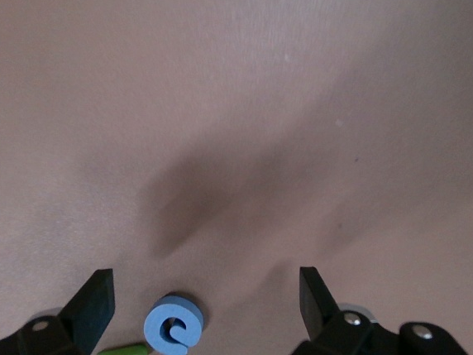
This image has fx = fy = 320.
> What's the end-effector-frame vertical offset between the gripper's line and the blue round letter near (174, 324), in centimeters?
down by 3.5 centimetres
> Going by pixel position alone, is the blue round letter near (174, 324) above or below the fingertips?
below
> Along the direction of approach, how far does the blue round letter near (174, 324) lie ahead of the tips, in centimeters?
about 1.0 centimetres
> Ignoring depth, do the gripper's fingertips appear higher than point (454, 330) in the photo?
yes
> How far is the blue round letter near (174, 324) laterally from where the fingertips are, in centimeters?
left by 1.9 centimetres
